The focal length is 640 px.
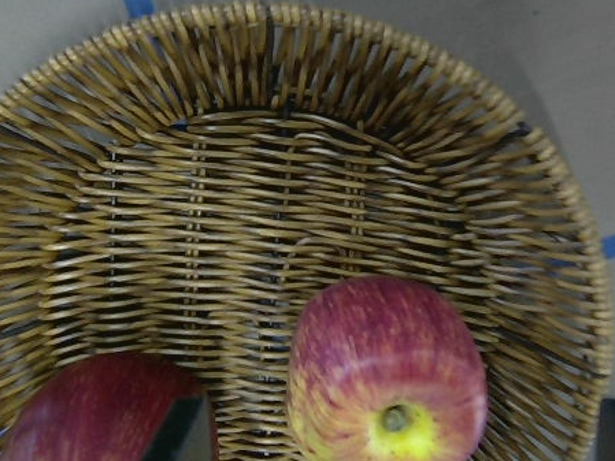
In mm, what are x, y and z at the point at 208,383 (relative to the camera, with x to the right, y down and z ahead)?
(-43, 67, 286)

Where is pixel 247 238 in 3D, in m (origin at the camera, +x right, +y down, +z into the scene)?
(-0.025, 0.003, 0.265)

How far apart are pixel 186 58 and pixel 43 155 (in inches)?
2.65

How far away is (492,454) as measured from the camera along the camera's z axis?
0.917 ft

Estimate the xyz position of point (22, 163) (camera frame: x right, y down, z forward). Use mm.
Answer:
(-104, -25, 239)

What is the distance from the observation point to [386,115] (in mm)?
241

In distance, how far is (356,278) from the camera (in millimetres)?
247

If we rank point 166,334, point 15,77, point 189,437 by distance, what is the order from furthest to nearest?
point 166,334
point 15,77
point 189,437

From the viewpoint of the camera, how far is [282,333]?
0.279m

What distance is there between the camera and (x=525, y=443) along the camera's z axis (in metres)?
0.270

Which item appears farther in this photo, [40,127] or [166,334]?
[166,334]

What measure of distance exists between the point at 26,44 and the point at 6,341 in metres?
0.118

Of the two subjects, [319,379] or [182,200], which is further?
[182,200]

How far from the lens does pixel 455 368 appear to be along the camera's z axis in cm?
21.8

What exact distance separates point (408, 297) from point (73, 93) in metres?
0.138

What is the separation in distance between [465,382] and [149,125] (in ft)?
0.491

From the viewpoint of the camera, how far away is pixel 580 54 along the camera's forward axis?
245mm

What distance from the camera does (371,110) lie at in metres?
0.242

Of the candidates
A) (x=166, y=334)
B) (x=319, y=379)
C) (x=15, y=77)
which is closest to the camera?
(x=319, y=379)

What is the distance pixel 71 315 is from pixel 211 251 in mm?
66

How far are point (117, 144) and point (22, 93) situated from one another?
4.1 centimetres

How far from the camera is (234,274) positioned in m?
0.271

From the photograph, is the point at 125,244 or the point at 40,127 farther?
the point at 125,244
